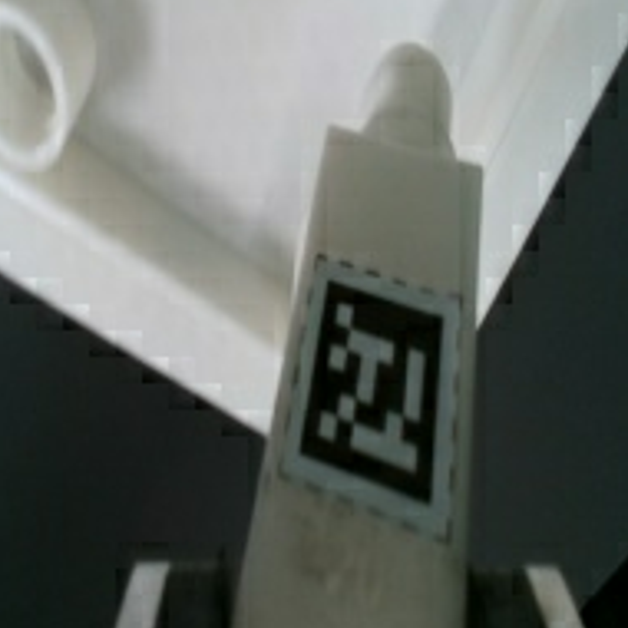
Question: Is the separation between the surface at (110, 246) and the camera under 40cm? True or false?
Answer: true

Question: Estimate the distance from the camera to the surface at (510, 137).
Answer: 16.3cm

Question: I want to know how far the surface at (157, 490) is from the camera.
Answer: 27.0cm

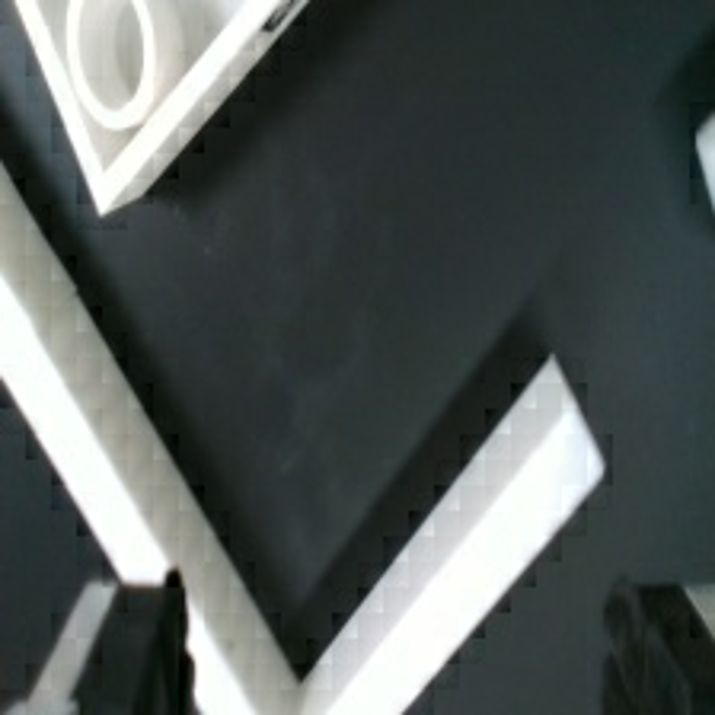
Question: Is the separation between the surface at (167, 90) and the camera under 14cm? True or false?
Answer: false

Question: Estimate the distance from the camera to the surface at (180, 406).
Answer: 23.2cm

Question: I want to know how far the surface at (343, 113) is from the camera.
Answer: 20.5cm

